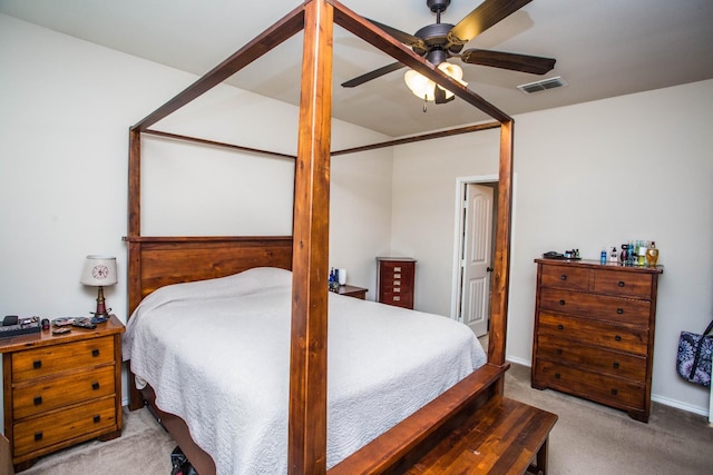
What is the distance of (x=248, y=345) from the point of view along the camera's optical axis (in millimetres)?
1734

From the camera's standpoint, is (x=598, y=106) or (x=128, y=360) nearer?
(x=128, y=360)

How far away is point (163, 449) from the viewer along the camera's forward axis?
2.19 meters

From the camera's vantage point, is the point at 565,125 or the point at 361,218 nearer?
the point at 565,125

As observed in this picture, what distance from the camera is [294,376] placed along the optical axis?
1.04 metres

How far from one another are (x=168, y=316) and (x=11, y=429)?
0.93 meters

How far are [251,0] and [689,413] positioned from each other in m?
4.42

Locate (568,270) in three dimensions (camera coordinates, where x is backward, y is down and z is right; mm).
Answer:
(-3098, 294, 1867)

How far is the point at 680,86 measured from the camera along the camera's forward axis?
117 inches

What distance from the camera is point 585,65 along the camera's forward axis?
2629 mm

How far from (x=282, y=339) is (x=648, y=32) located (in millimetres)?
2849

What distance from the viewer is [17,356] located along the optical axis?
6.36ft

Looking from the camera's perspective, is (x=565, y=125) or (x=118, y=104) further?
(x=565, y=125)

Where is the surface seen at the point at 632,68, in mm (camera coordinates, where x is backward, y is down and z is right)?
(-2676, -1287, 2095)

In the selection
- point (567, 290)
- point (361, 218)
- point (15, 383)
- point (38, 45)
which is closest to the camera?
point (15, 383)

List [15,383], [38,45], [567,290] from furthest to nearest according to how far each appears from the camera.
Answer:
[567,290] → [38,45] → [15,383]

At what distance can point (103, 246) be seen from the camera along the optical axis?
2.59m

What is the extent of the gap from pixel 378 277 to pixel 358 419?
11.1 feet

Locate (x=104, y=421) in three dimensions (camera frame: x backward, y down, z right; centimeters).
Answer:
(-223, 117, -160)

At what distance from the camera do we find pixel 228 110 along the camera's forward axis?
3.25 m

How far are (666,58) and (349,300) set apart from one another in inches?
115

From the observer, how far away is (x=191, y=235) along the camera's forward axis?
3.03 m

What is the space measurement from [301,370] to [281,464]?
45 centimetres
